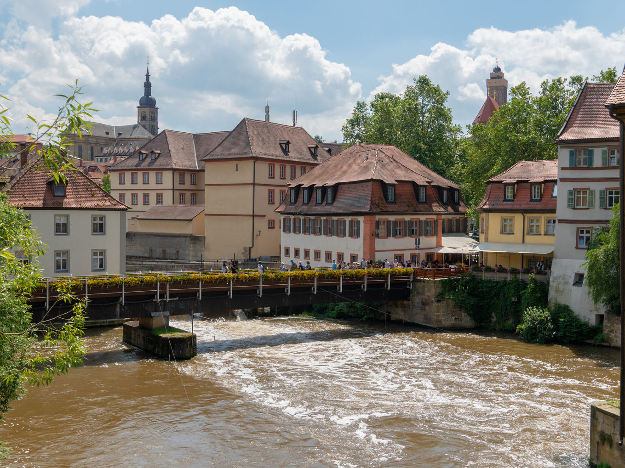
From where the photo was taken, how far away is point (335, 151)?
71577 mm

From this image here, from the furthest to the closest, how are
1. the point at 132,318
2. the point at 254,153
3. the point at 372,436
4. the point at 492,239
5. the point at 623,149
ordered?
the point at 254,153 → the point at 492,239 → the point at 132,318 → the point at 372,436 → the point at 623,149

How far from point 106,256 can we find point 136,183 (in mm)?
35210

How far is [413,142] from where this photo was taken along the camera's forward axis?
189 ft

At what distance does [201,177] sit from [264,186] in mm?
15275

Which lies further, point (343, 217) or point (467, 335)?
point (343, 217)

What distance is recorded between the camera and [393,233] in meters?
39.1

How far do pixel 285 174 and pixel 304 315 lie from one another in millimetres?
19610

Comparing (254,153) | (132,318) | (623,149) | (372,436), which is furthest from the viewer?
(254,153)

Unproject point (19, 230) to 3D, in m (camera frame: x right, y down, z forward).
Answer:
(-4.14, -0.05, 8.76)

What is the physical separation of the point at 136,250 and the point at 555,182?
40.9m

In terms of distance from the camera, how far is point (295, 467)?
49.6ft

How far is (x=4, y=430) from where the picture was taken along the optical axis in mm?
17921

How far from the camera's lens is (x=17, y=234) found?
29.3 ft

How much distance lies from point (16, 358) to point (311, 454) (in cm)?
767

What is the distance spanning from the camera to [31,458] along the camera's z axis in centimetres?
1588

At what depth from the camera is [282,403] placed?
20.1 meters

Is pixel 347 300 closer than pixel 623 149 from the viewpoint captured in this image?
No

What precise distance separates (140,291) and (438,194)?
23.9 m

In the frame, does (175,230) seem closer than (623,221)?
No

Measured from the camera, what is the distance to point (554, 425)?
17524 mm

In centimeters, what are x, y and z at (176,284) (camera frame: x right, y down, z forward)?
(-612, 230, 2764)

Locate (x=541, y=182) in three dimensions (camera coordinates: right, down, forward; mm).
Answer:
(13350, -3025, 35044)
